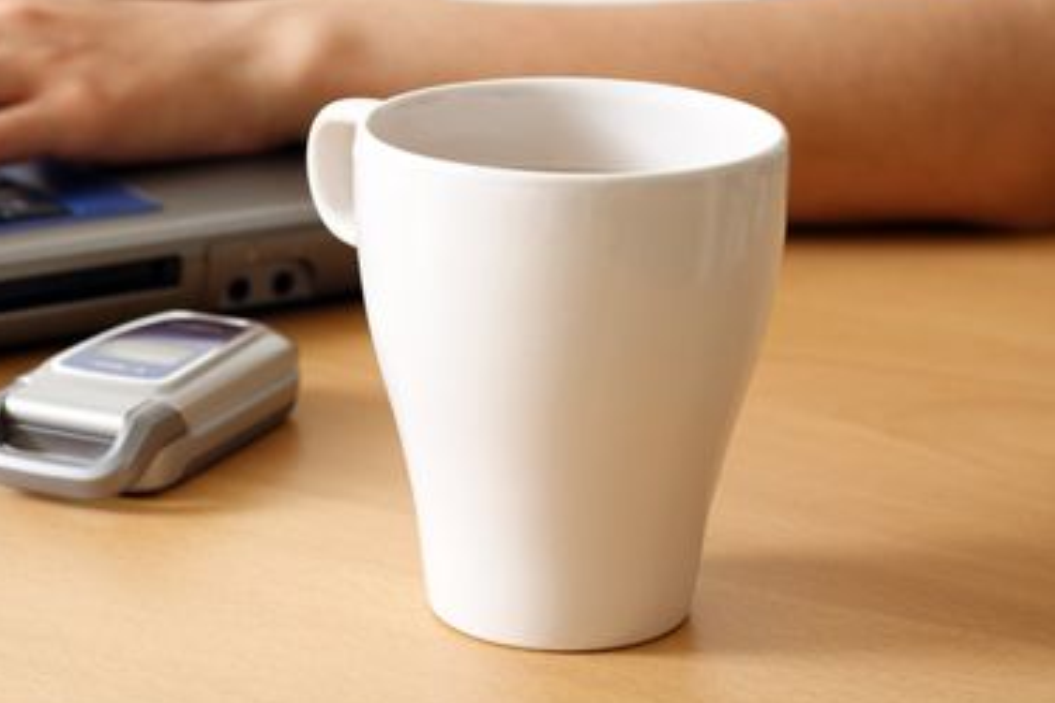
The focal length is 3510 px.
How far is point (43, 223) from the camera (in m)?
0.920
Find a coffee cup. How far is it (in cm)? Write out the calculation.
Position in the image: (561, 330)
Edges: (544, 77), (578, 645)
Span in pixels = √((578 - 544)² + (645 - 77)²) = 569 px
True span ≈ 11.5 cm
Depth = focal length × true span / span in pixels = 3510 × 11.5 / 569 = 70.9 cm
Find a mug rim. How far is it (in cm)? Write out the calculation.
Position in the image: (580, 175)
Edges: (361, 125), (783, 136)
Span in pixels = √((783 - 361)² + (136 - 125)²) = 422 px
True span ≈ 8.5 cm
Depth = focal length × true span / span in pixels = 3510 × 8.5 / 422 = 70.7 cm
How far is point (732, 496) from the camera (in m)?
0.803
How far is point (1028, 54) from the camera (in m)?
0.998
